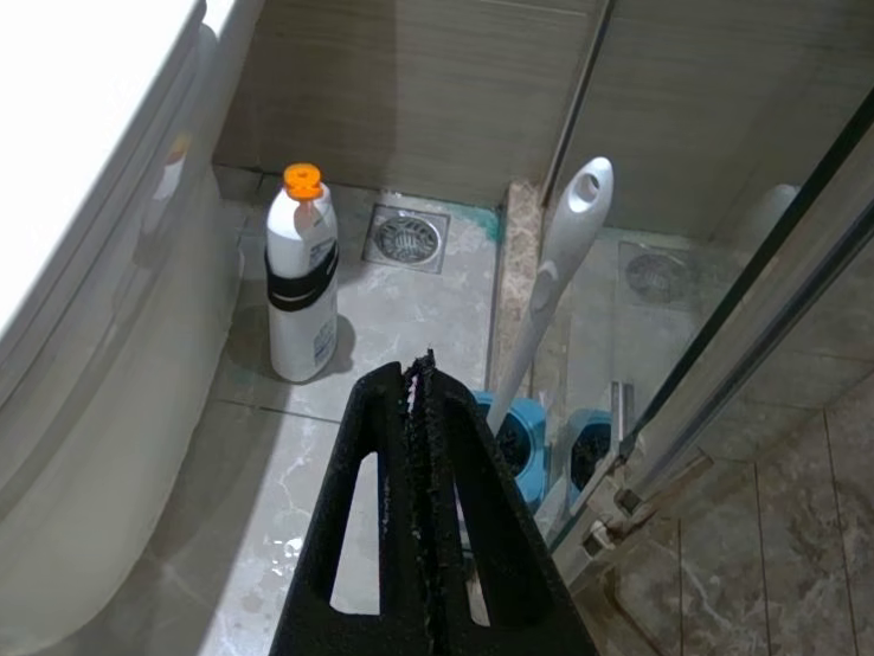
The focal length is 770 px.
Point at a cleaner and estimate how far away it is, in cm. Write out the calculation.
Position in the image: (301, 278)
Edges: (265, 273), (336, 273)
Apparent size = 336 - 265 = 71 px
Actual size: about 6.8 cm
Distance = focal length * actual size / apparent size = 770 * 6.8 / 71 = 73.7 cm
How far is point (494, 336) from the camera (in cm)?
87.5
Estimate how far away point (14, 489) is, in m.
0.42
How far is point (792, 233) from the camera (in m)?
0.28
